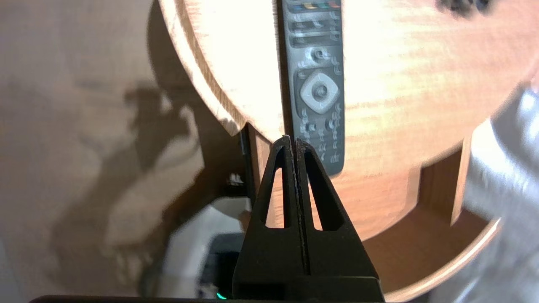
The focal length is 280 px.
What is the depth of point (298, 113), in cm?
22.5
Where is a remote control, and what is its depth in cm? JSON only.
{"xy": [311, 26], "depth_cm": 21.0}
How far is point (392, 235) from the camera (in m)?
0.416
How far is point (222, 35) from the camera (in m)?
0.218
